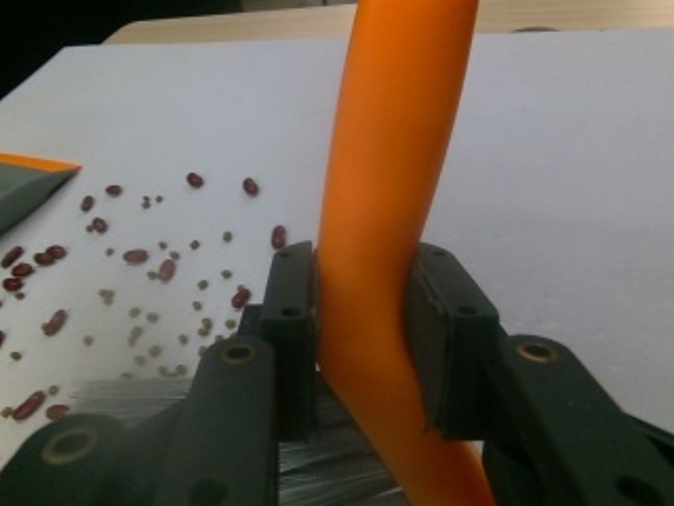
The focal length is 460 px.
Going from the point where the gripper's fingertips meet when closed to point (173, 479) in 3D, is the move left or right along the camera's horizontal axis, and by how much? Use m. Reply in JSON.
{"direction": "left", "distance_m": 0.020}

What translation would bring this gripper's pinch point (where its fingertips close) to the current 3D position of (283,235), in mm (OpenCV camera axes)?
(-33, -16, 136)

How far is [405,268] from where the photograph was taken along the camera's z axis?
8.6 centimetres

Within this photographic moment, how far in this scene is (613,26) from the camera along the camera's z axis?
1.062ft

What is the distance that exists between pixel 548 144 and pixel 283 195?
0.485 feet

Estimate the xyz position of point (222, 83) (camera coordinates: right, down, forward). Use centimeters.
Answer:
(-9.8, -14.5, 38.6)

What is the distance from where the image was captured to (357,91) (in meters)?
0.080

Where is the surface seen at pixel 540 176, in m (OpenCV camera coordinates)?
(0.101, -0.038, 0.231)

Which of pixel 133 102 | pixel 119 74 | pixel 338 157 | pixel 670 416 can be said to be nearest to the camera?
pixel 338 157

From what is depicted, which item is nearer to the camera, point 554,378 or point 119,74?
point 554,378

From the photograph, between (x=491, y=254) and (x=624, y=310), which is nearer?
(x=624, y=310)

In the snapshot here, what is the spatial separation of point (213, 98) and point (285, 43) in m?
0.084

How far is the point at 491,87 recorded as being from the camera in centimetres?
28.6

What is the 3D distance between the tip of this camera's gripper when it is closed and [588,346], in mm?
112

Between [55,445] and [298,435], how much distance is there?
1.49 inches

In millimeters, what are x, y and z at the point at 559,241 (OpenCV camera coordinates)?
(98, -5, 205)

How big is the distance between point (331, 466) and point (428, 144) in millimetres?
132

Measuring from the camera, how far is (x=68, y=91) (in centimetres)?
47.1

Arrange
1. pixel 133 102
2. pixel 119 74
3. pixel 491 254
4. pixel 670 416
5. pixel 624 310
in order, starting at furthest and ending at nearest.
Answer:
pixel 119 74 > pixel 133 102 > pixel 491 254 > pixel 624 310 > pixel 670 416

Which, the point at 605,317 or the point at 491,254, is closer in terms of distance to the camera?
the point at 605,317

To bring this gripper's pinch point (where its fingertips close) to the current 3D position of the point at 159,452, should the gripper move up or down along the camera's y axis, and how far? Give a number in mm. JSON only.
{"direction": "down", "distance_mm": 20}

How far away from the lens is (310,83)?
347 mm

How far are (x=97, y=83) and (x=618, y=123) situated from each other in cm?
46.4

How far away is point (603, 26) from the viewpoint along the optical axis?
1.071ft

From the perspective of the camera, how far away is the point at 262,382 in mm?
62

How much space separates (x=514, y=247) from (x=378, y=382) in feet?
0.473

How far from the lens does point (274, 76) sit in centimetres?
36.8
